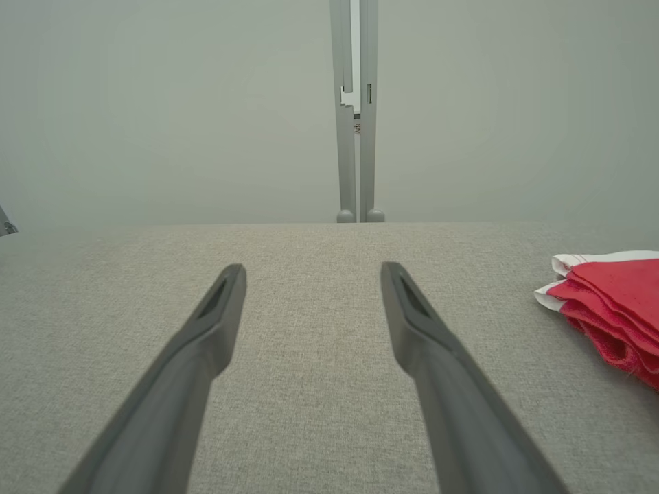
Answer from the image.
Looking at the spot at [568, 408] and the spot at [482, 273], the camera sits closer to the spot at [568, 408].
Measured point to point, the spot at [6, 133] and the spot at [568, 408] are 116 centimeters apart.
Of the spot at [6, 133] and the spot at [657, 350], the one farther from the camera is the spot at [6, 133].
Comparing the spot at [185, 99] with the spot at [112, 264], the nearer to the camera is the spot at [112, 264].
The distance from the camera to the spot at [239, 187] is 78 centimeters.
